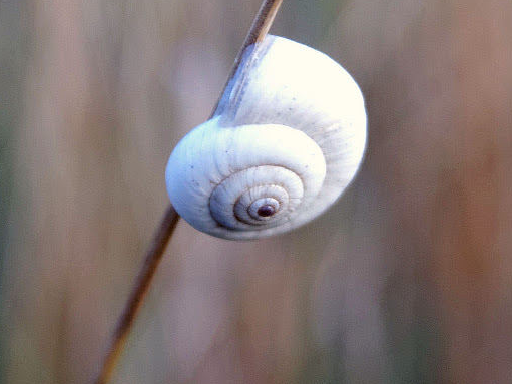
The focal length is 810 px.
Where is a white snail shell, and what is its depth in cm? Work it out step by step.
Position in the image: (272, 144)
Edge pixels: (195, 227), (342, 68)
Apparent size = √((342 - 195)² + (227 - 68)²) = 217 px
Actual size ≈ 1.5 cm
Distance = focal length · actual size / apparent size = 810 · 1.5 / 217 = 5.6 cm
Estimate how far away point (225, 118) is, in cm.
5.6
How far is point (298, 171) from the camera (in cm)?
5.7
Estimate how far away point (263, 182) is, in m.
0.057
